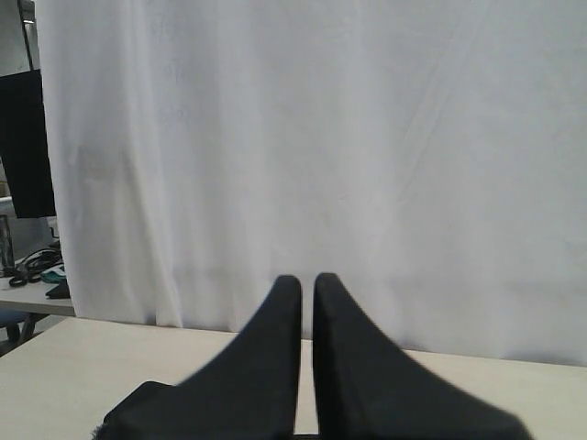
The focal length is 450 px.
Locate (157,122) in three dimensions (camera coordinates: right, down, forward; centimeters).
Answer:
(-23.8, -13.9, 79.4)

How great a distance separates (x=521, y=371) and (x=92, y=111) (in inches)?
32.33

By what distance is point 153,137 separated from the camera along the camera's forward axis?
2.626ft

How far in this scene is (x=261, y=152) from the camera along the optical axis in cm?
74.5

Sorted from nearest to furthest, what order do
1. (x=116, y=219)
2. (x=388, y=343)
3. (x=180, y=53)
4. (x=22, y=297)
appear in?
(x=388, y=343) < (x=180, y=53) < (x=116, y=219) < (x=22, y=297)

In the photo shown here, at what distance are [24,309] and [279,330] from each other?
1.207 metres

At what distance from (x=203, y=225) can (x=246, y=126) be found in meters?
0.202

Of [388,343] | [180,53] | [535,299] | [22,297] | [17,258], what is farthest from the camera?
[17,258]

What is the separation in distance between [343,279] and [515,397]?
29.0 centimetres

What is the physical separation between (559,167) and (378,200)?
0.811ft

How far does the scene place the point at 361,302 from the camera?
753 mm

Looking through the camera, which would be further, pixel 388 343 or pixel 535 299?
pixel 535 299

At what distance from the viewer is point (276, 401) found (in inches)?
2.37

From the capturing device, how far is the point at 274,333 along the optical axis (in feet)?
0.278

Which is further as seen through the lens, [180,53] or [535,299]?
[180,53]

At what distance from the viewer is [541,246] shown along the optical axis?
645 mm

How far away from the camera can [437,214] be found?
68.0 centimetres

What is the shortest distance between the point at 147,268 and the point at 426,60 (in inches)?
24.25

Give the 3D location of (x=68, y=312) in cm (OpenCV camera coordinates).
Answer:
(-49.7, 24.4, 100.8)

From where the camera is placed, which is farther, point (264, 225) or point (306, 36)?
point (264, 225)

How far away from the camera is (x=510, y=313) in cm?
67.8

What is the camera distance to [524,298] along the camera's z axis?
66.7 centimetres

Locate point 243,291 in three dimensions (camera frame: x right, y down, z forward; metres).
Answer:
(-0.090, 0.163, 0.825)
